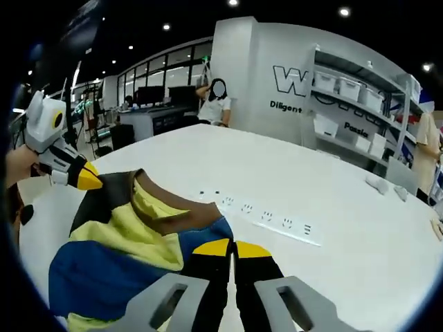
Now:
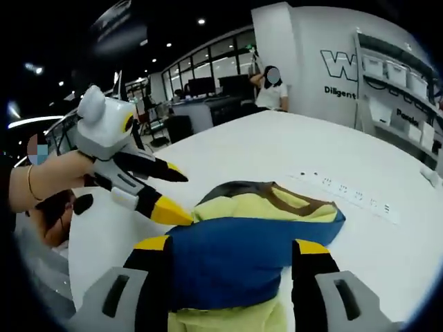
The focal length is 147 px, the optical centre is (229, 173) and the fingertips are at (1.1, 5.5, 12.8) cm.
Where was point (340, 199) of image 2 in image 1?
[241, 221]
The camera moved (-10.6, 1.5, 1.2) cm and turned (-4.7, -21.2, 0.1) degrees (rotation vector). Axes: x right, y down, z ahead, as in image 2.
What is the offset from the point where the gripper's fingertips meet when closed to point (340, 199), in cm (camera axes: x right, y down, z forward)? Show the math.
Match in image 1: (241, 221)
Lens distortion: too large to triangulate
Depth: about 22.1 cm
Right of the camera: about 21.6 cm
Down from the camera: about 5.0 cm
From the fingertips = (right, down, depth) - fingertips = (21.6, 5.0, 22.1) - (1.1, 5.5, 12.8) = (20.5, -0.5, 9.3) cm
Between the fingers? no
